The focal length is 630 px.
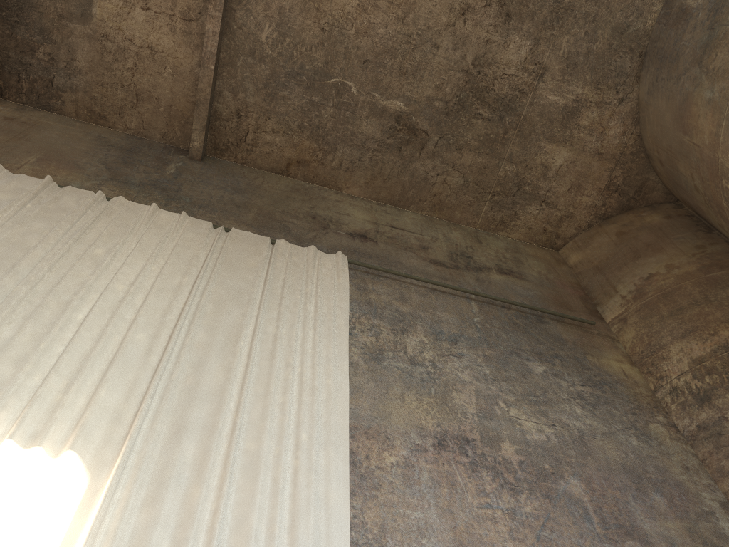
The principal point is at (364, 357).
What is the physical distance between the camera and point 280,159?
10155mm

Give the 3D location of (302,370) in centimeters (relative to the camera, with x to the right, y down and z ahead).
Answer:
(-57, 11, 569)

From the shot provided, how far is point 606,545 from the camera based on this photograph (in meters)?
5.18

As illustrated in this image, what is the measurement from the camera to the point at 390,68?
944 centimetres

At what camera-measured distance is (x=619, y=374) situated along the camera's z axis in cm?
784

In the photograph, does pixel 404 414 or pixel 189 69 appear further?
pixel 189 69

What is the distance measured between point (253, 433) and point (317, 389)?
840mm

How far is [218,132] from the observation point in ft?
32.5

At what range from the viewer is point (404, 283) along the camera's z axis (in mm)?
8223

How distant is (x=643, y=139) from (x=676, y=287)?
9.41ft

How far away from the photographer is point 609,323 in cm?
904

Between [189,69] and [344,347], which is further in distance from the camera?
[189,69]

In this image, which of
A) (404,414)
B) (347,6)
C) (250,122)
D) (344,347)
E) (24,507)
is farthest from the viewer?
(250,122)

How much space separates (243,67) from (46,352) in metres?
6.25

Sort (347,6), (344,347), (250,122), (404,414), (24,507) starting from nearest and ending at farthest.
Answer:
(24,507) < (404,414) < (344,347) < (347,6) < (250,122)

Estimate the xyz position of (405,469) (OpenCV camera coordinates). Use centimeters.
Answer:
(34, 93, 523)

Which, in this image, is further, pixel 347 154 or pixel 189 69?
pixel 347 154

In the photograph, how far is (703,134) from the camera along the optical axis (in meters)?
7.99

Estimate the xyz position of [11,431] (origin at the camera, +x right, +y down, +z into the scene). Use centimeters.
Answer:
(-234, 48, 415)

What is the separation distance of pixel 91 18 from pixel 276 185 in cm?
344

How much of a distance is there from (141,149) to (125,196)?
6.24 feet

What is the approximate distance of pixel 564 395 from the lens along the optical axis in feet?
23.0

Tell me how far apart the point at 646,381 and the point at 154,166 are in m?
7.38
